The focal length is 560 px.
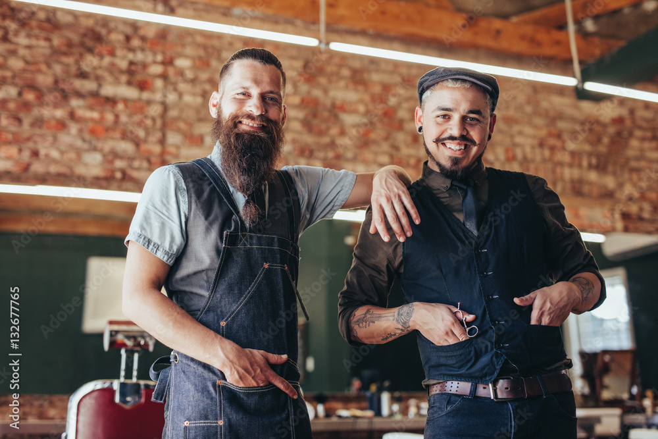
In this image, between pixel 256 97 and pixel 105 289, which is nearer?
pixel 256 97

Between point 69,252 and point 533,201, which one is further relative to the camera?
point 69,252

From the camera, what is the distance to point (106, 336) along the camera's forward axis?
9.37 feet

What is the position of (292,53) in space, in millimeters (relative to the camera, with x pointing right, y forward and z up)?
(-375, 5758, 1703)

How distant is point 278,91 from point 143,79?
3.79m

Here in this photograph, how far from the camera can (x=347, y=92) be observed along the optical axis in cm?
586

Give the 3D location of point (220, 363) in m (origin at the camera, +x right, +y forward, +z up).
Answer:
(-0.29, 1.51, -0.39)

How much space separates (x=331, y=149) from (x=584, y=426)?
349cm

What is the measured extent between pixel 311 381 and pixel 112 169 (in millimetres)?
2709

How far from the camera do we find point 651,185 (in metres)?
6.73

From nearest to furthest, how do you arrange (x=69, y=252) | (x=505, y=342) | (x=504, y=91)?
(x=505, y=342) < (x=69, y=252) < (x=504, y=91)

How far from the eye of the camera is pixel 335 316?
18.1 feet

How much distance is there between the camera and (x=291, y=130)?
18.4ft

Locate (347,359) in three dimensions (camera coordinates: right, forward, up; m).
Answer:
(0.19, 5.54, -1.38)

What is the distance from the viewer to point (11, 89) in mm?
4863

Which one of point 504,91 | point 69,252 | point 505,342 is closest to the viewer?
point 505,342

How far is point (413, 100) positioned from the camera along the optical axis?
607 cm

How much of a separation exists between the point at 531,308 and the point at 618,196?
18.4 feet

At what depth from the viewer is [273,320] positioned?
164 centimetres

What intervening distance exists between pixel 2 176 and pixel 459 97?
168 inches

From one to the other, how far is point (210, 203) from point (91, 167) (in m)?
3.71

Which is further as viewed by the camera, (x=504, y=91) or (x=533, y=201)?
(x=504, y=91)

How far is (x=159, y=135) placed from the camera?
204 inches
